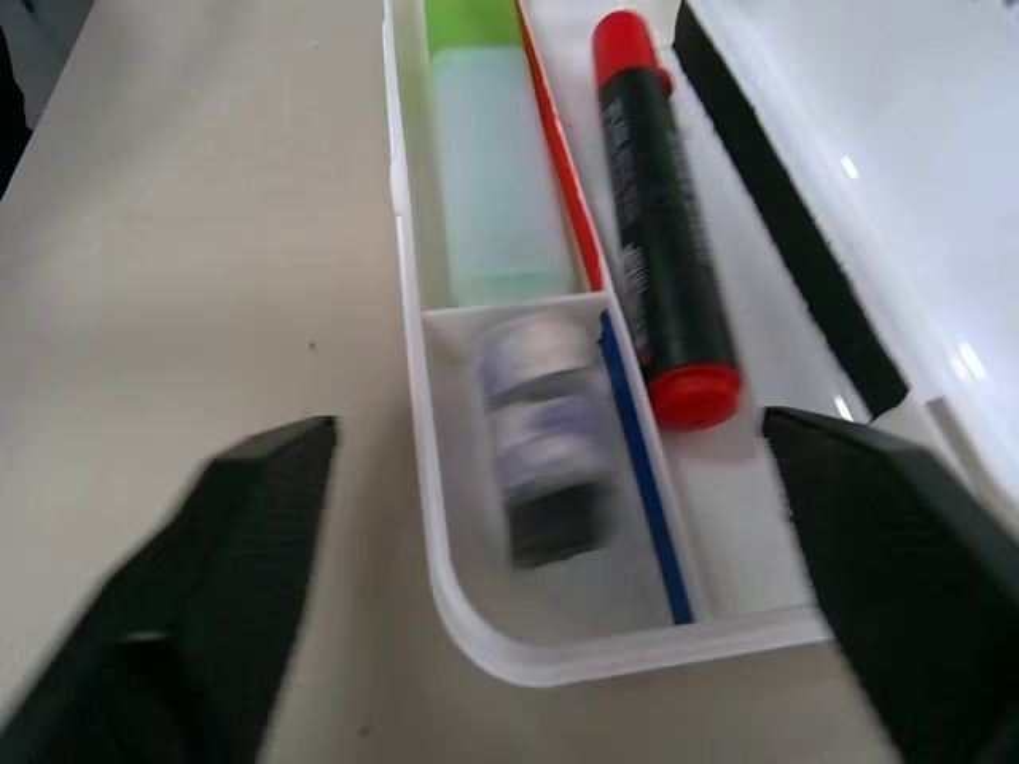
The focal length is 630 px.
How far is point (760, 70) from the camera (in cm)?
16.4
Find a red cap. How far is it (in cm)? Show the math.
Position in the image: (691, 397)
Opposite edges: (653, 407), (740, 386)
Span in the image = sqrt((740 - 653)^2 + (407 - 386)^2) = 89 px
Physical span ≈ 1.6 cm
Distance = focal length * physical span / span in the image = 630 * 1.6 / 89 = 11.3 cm
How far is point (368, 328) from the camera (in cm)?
13.4
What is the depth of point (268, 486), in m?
0.072
